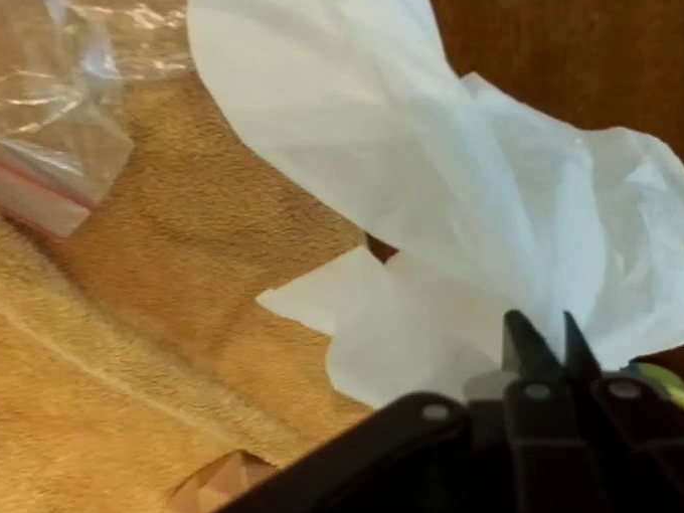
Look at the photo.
- How far back from the lens is the paper towel located at <455, 158> in centimeters?
- 15.1 centimetres.
- For this photo, is the spot at pixel <98, 402> or the spot at pixel <505, 154> closer to the camera?
- The spot at pixel <505, 154>.
- Tell me how far it is between the paper towel located at <455, 158> and the spot at pixel <342, 63>. Report lengths in centimeters.
- 3.1 centimetres.
